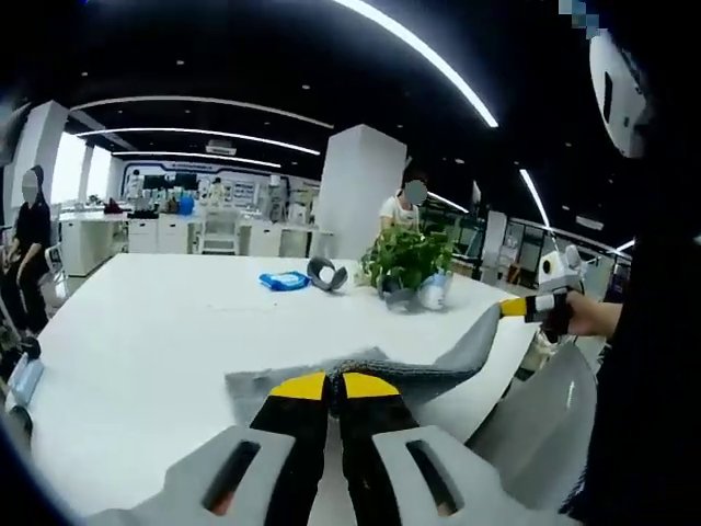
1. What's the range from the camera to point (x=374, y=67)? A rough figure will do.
2.00 metres
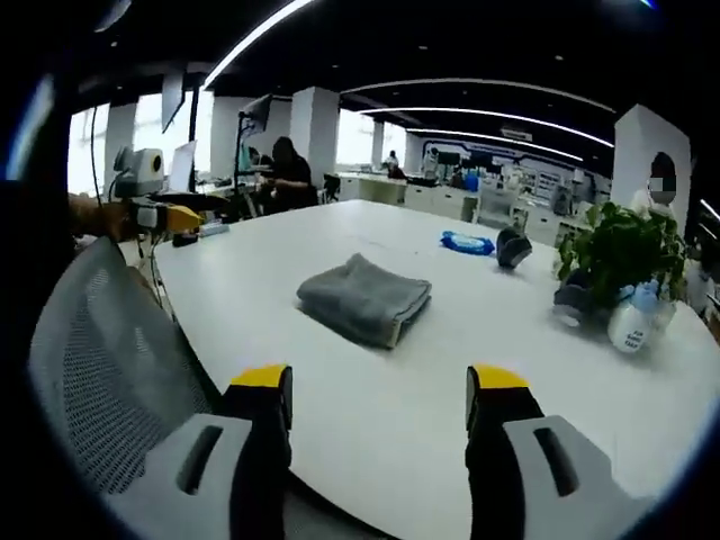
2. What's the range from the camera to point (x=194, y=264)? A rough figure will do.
0.48 metres
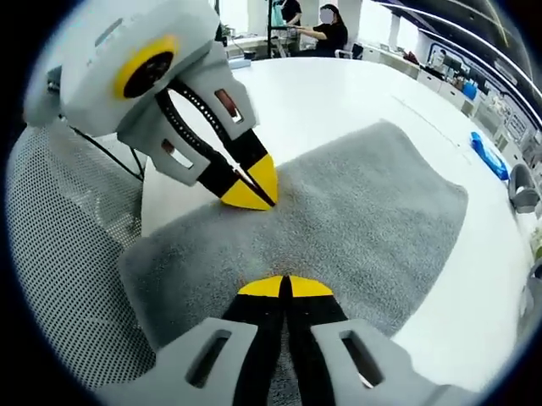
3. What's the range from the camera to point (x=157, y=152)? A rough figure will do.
0.09 metres
